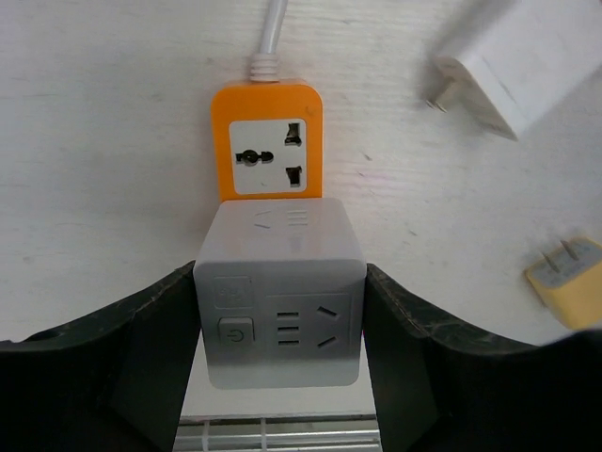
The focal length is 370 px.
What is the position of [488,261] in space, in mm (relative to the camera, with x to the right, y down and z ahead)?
(126, 21, 238)

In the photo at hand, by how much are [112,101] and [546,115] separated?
0.753 ft

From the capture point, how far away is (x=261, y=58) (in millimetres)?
172

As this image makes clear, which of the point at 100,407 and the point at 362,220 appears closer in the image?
the point at 100,407

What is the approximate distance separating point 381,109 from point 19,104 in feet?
0.592

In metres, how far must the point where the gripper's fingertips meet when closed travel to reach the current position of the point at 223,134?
0.064

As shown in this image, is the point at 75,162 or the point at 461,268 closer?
the point at 75,162

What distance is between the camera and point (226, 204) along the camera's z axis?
16.8 cm

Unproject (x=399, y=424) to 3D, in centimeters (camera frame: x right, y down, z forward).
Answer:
(2.6, 4.8, 9.0)

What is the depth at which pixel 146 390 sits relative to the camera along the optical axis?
3.61 inches

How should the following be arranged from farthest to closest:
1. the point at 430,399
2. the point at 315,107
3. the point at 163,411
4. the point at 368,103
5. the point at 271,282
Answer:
the point at 368,103, the point at 315,107, the point at 271,282, the point at 163,411, the point at 430,399

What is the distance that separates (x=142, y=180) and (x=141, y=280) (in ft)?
0.210

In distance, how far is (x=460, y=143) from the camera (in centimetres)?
20.4

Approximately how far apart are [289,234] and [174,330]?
2.07 inches

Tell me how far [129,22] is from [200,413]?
0.851 ft

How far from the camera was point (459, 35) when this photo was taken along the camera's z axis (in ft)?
0.542

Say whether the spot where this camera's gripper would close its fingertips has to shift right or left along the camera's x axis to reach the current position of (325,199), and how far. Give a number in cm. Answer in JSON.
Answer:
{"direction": "right", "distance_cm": 2.0}

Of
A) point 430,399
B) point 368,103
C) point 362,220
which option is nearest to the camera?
point 430,399

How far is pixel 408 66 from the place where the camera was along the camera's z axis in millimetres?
184

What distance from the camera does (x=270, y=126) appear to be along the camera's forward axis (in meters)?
0.161

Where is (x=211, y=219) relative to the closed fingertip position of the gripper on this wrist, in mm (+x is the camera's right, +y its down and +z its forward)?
(-42, -22, 62)

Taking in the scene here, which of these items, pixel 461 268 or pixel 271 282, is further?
pixel 461 268

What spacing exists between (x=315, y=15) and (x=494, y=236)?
0.548 ft

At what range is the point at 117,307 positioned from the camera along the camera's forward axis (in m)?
0.095

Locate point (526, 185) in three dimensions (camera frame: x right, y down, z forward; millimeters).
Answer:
(138, -26, 217)

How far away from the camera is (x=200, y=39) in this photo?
0.173 metres

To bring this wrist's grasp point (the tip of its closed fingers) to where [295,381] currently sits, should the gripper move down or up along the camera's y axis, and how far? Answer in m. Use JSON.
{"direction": "down", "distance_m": 0.042}
